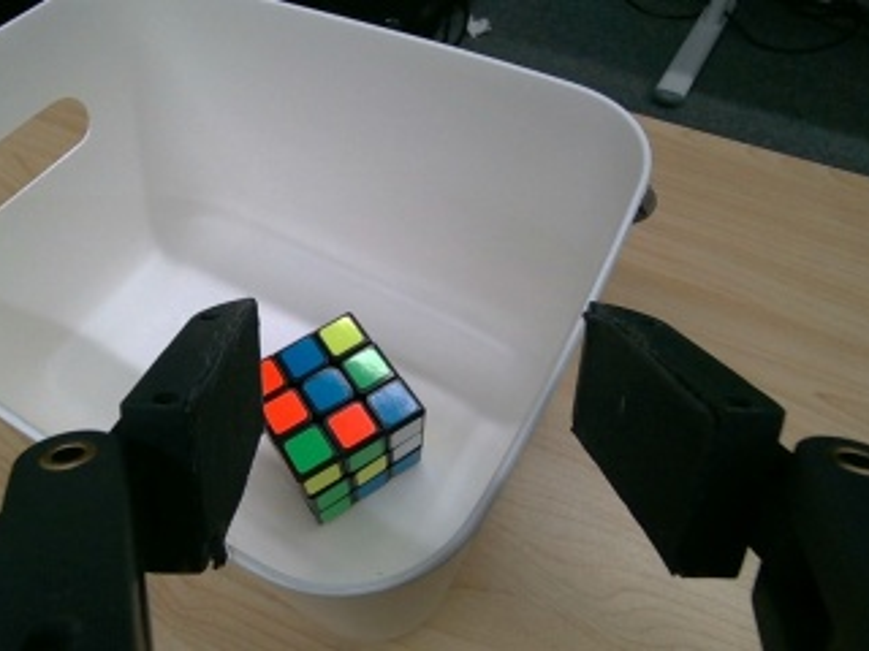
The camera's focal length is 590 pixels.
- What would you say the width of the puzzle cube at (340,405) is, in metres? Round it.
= 0.06
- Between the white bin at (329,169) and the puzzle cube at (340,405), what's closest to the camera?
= puzzle cube
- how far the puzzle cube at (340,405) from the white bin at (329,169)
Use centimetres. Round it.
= 13
